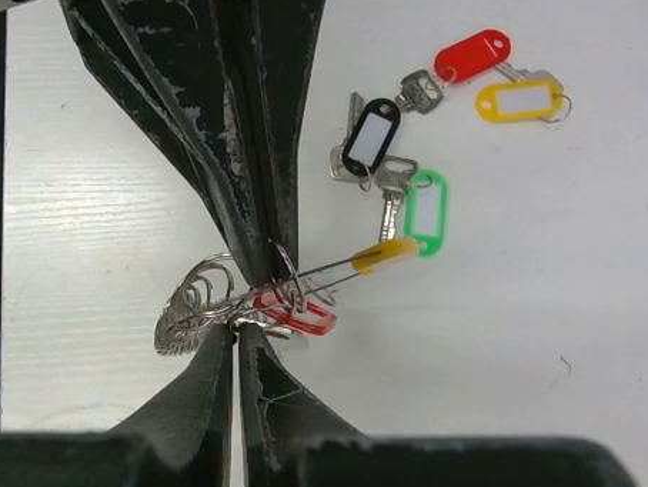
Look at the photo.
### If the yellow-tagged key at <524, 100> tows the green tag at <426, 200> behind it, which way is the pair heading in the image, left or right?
right

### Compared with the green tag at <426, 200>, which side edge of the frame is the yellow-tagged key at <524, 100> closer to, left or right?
right

